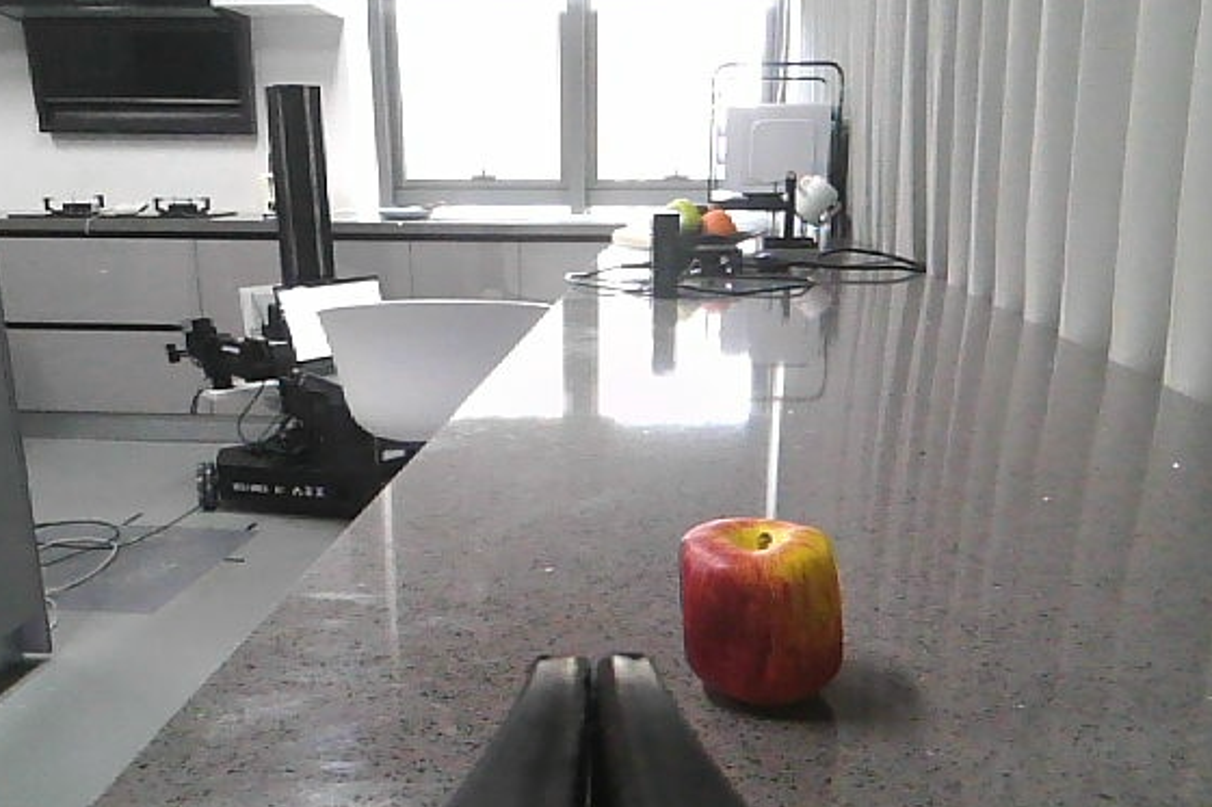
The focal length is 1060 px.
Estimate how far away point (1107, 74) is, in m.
1.206
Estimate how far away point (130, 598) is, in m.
2.808
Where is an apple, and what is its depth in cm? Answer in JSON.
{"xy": [758, 576], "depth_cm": 39.2}
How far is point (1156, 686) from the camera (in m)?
0.422
